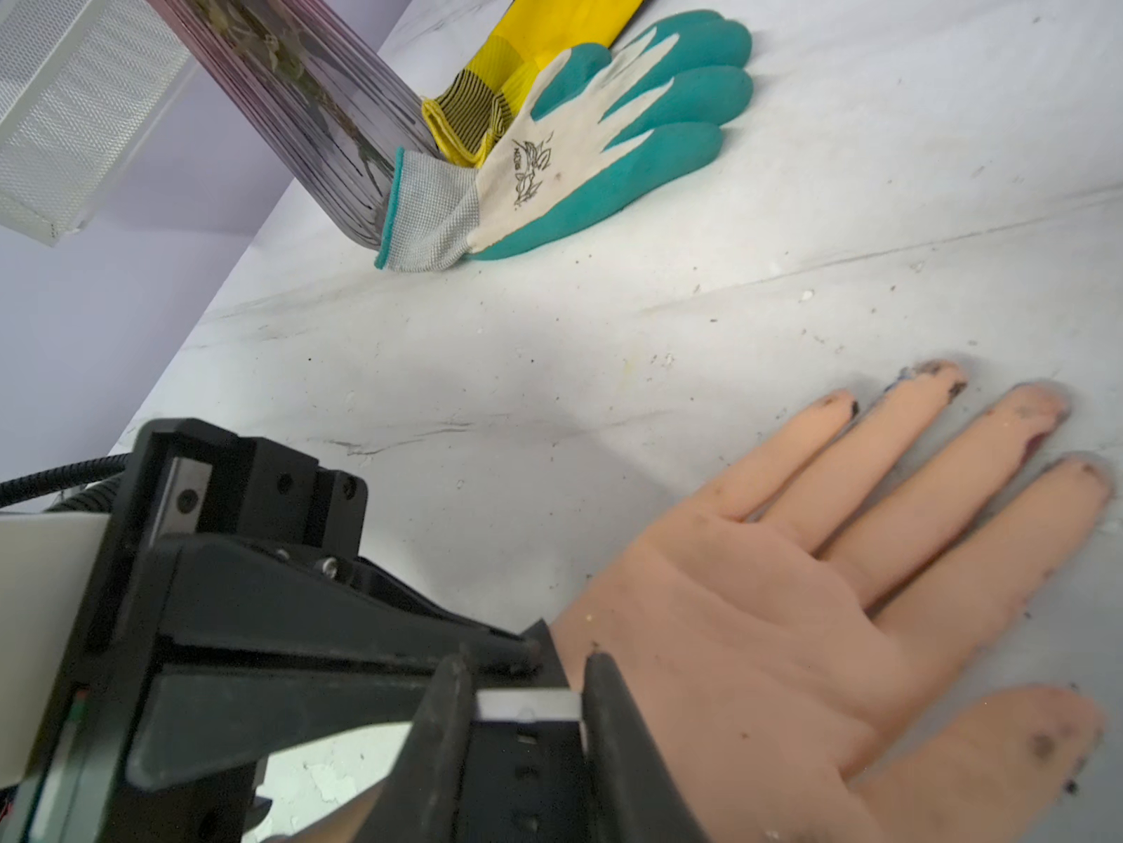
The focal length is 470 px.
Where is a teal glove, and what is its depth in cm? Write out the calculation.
Location: (618, 127)
Edges: (382, 242), (751, 46)
Span in pixels = sqrt((751 - 382)^2 + (242 - 46)^2) = 418 px
Physical span ≈ 21.8 cm
Distance = focal length * physical span / span in pixels = 470 * 21.8 / 418 = 24.5 cm
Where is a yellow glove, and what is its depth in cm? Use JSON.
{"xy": [469, 118], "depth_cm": 31.3}
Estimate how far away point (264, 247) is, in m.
0.513
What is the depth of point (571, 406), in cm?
21.3
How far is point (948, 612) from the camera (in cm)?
12.8
